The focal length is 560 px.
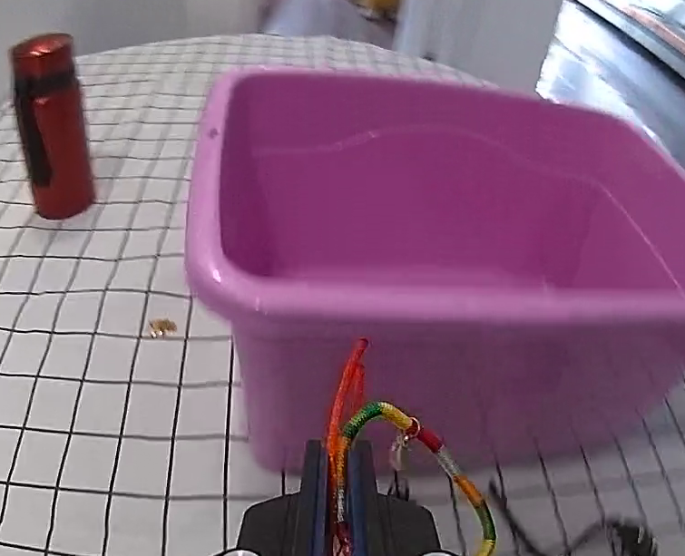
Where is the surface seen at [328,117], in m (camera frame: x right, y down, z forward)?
(-0.010, -0.122, 0.414)

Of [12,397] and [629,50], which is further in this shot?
[629,50]

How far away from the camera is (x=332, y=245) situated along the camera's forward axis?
0.487 metres

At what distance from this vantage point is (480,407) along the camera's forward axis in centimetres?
30.9

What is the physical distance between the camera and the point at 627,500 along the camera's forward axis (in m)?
0.364

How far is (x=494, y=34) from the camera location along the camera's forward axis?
6.706ft

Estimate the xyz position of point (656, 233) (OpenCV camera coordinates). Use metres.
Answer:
(0.255, -0.040, 0.404)

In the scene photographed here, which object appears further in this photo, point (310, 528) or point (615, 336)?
point (615, 336)

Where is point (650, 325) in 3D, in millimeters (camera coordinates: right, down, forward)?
(149, 21, 240)

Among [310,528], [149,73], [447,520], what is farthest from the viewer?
[149,73]

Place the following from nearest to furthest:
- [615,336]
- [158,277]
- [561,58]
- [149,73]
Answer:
1. [615,336]
2. [158,277]
3. [149,73]
4. [561,58]

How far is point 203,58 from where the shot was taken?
0.879 m

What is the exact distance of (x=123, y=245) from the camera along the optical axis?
0.503 meters

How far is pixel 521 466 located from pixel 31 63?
1.744 feet

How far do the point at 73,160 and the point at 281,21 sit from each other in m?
3.382

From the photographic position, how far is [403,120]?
426 mm

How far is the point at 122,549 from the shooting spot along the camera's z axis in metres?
0.296

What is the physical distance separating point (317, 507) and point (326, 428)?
221mm

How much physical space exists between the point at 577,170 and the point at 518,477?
0.273 m

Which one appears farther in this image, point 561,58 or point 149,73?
point 561,58

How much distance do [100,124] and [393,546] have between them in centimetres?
72.4

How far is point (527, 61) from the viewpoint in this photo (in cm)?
211.8

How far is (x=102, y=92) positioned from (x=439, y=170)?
1.845ft
